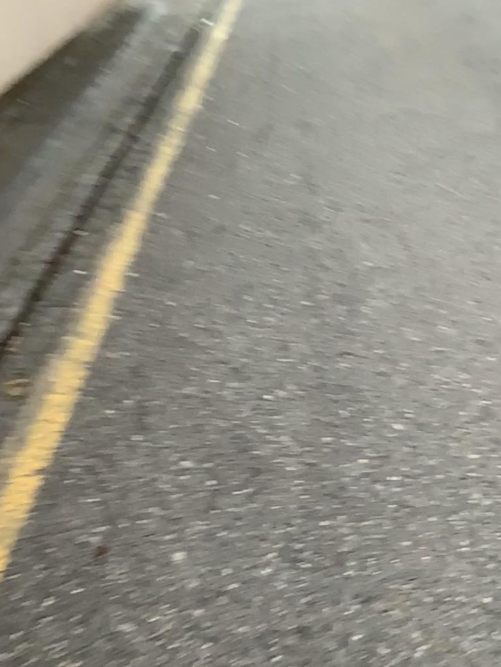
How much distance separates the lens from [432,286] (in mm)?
3370

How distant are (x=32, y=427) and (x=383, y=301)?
3.94ft

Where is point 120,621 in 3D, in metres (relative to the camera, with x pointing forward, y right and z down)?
(1.94, -0.25, 0.55)

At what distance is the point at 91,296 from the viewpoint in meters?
3.54

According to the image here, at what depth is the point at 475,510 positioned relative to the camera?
219 centimetres

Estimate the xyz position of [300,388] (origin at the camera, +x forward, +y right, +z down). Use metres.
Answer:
(2.79, 0.14, 0.15)

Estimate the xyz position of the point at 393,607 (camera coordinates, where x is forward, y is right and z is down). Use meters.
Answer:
(1.91, 0.27, 0.51)

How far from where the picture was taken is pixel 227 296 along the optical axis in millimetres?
3436

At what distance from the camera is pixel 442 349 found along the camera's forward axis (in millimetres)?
2935

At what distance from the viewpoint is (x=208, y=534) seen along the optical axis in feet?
7.18

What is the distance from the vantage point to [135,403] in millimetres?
2787

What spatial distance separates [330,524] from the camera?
219 centimetres

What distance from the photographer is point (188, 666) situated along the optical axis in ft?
5.95
